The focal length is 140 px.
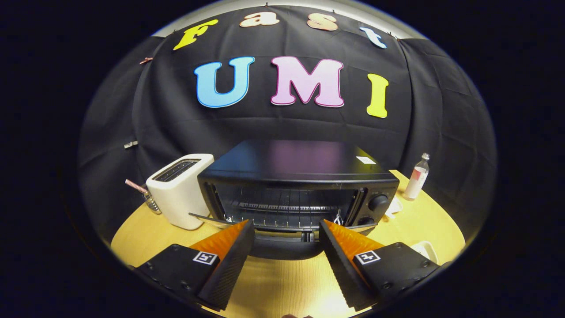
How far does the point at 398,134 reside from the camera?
2.399 feet

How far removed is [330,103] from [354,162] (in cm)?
52.0

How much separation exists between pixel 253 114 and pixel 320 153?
47.2 cm

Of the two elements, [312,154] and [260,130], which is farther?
[260,130]

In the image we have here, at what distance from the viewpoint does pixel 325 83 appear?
22.97 inches

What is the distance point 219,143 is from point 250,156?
19.11 inches

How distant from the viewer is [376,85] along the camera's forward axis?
592mm

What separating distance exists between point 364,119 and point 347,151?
0.53 meters

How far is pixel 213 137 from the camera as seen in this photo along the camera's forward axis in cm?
64.6

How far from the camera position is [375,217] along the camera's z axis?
21.7cm

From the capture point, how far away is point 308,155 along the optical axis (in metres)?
0.28

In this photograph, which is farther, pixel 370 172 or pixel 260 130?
pixel 260 130

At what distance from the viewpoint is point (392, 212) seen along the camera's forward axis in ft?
1.05

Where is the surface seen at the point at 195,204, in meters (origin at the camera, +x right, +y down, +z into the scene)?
(-0.219, 0.109, 0.283)

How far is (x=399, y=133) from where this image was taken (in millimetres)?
727

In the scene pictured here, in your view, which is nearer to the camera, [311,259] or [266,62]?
[311,259]

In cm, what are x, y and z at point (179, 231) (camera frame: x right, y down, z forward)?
(-29.3, 20.7, 27.0)

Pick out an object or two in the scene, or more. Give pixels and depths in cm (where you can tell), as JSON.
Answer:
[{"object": "wooden table", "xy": [282, 282]}, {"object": "white toaster", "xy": [181, 190], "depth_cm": 23.9}, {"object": "toaster oven", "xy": [300, 185], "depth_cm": 18.6}, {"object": "small bottle", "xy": [416, 177]}]
